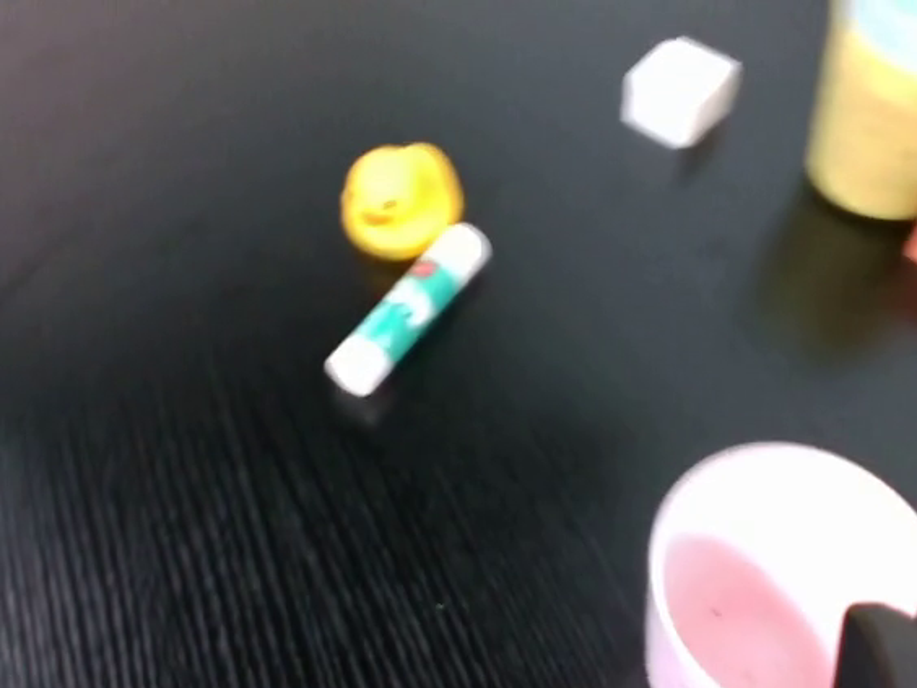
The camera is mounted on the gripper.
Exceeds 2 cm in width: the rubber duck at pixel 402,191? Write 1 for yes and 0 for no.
1
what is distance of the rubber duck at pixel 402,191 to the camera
~0.411 m
